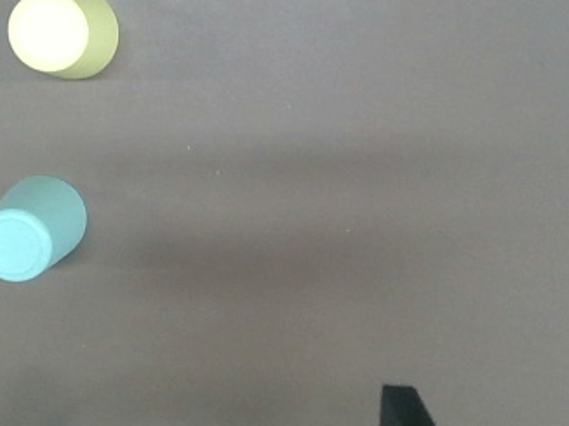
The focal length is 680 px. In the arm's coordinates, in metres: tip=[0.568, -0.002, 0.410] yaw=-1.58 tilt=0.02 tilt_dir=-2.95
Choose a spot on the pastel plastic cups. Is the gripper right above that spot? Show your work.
Pastel plastic cups: pixel (33, 230)
Going straight down, the gripper lands at: (214, 158)
Error right in the image ≈ -0.133 m
Error up in the image ≈ -0.039 m
Image right, in the arm's axes = (cos(yaw), sin(yaw)) = (cos(-1.58), sin(-1.58)) = (-0.009, -1.000)
Image up, in the arm's axes = (-sin(yaw), cos(yaw)) = (1.000, -0.009)
Move = error right × image right + error up × image up = -0.133 × (-0.009, -1.000) + (-0.039) × (1.000, -0.009) = (-0.038, 0.133) m
Target = tip + move = (0.568, -0.002) + (-0.038, 0.133) = (0.530, 0.131) m
Length of the move = √((-0.038)² + 0.133²) = 0.138 m
Lined up (within 0.02 m)? 0.138 ≥ 0.02, so no
